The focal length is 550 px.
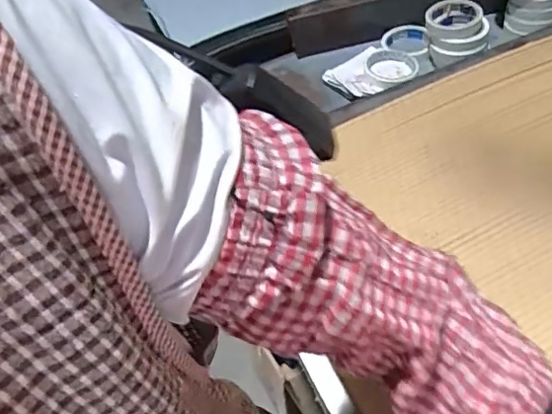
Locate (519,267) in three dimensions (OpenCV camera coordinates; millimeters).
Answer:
(254, 63, 537)

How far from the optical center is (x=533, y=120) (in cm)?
67.3

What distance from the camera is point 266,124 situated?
263 mm

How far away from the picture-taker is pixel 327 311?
0.26 meters

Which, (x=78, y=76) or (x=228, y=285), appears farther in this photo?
(x=228, y=285)

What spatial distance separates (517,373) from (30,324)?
9.56 inches

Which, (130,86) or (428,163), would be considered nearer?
(130,86)

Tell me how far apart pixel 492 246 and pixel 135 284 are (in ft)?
1.47

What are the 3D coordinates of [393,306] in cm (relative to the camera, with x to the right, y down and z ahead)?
(5.9, 5.0, 26.8)

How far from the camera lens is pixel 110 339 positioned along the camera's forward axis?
0.19 metres

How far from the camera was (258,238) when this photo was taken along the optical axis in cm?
22.6

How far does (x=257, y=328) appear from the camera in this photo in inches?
10.25

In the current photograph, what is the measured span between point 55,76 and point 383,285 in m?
0.17

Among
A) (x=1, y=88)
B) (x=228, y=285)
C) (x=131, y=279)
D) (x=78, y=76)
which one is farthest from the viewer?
(x=228, y=285)

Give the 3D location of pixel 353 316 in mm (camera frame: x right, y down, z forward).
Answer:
(36, 51, 252)

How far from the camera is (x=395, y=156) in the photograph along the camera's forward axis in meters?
0.69

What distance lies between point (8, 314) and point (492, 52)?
0.78 m

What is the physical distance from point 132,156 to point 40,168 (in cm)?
3.0

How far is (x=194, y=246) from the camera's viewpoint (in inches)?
8.41

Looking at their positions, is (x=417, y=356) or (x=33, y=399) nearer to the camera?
(x=33, y=399)

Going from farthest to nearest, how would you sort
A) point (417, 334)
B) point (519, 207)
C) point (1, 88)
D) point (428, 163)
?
point (428, 163) → point (519, 207) → point (417, 334) → point (1, 88)

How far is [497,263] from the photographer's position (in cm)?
54.5

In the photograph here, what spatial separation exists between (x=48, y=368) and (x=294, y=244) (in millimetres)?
97
